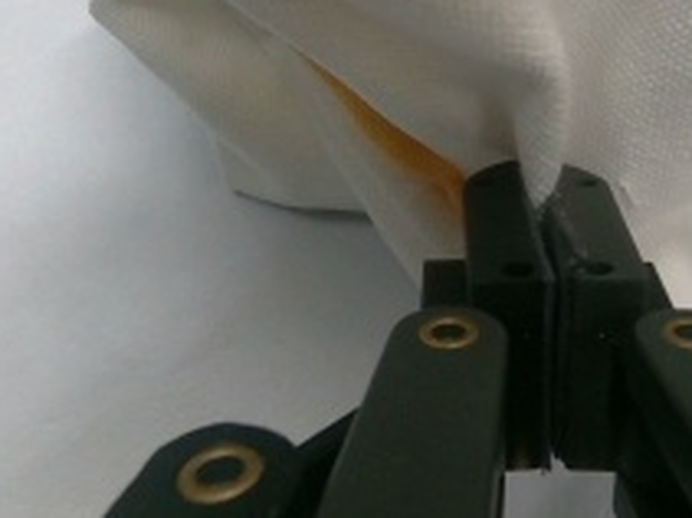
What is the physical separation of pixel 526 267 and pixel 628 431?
23 mm

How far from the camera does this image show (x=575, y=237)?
0.289ft

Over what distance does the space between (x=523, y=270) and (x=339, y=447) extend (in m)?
0.03

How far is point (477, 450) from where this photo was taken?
61mm

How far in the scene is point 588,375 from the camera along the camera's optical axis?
0.08 m

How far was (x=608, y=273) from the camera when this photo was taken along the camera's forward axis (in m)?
0.08

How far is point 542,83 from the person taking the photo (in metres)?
0.09

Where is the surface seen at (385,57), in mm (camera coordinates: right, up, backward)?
(6, 28, -99)

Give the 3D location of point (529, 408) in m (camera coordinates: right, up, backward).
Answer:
(0.023, -0.018, -0.086)

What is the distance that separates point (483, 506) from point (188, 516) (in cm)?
2.4

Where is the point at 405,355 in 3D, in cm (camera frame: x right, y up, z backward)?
(0.6, -1.0, -7.2)

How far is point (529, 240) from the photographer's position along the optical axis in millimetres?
88

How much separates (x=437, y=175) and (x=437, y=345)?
0.06 meters

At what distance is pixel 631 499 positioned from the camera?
7.8 centimetres

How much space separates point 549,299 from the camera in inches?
3.19

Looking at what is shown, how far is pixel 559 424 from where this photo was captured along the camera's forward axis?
88 millimetres
